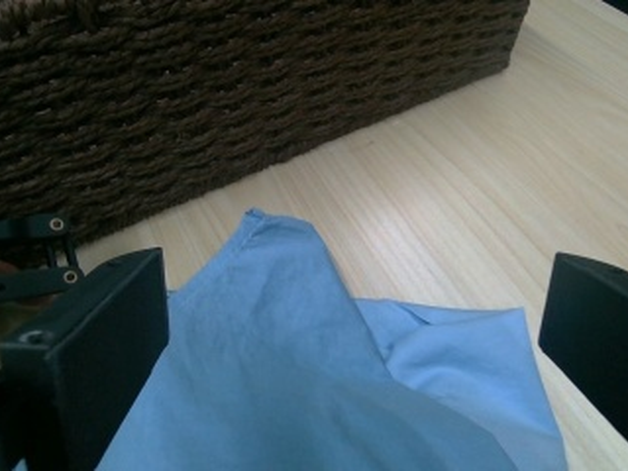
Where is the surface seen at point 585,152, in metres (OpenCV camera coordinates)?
(0.172, -0.053, 0.269)

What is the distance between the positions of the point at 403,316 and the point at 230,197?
0.122 meters

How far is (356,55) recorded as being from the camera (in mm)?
234

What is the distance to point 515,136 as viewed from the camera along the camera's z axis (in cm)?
27.8

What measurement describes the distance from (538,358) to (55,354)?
20.1 cm

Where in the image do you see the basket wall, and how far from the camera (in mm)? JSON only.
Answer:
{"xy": [191, 108], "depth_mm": 208}

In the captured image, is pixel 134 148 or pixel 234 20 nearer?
pixel 234 20

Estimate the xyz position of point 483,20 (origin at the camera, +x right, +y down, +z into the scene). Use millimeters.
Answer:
(106, -134, 265)

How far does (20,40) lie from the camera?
0.152m

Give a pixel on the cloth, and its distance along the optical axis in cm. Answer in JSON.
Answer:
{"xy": [279, 314], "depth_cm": 17.8}

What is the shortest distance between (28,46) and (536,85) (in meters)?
0.308

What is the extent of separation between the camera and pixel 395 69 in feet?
0.840

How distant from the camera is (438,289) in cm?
21.7

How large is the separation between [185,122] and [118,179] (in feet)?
0.149

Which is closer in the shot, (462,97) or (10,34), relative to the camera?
(10,34)

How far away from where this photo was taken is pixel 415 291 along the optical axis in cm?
21.7

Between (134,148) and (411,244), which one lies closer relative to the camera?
(134,148)

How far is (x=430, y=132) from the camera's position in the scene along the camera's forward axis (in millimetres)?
282

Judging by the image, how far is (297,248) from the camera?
19.6cm
